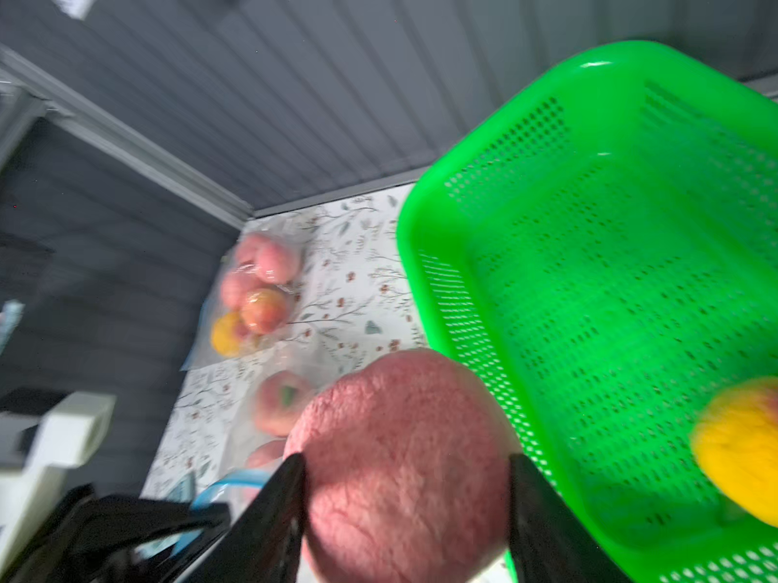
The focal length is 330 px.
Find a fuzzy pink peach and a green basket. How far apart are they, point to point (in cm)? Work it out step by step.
Fuzzy pink peach: pixel (404, 440), depth ≈ 8.3 cm
Green basket: pixel (645, 239), depth ≈ 29.6 cm
Difference across the image ≈ 22.7 cm
Depth difference = 29.6 - 8.3 = 21.3 cm
Straight-line distance = sqrt(difference across the image^2 + depth difference^2) = sqrt(22.7^2 + 21.3^2) = 31.1 cm
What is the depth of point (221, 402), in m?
0.576
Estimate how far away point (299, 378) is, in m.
0.447
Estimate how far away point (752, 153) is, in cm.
22.0
